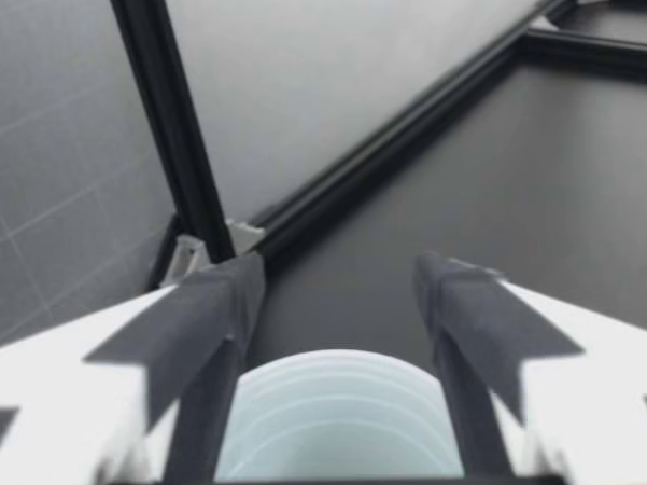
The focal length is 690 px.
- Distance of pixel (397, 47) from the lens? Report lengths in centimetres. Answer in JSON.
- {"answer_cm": 53.3}
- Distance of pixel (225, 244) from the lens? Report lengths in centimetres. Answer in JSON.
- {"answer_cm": 41.9}
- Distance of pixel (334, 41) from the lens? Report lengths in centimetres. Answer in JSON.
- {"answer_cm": 47.2}
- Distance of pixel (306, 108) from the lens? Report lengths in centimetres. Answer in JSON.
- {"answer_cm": 47.2}
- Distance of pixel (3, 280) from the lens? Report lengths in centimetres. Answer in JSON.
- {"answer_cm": 34.8}
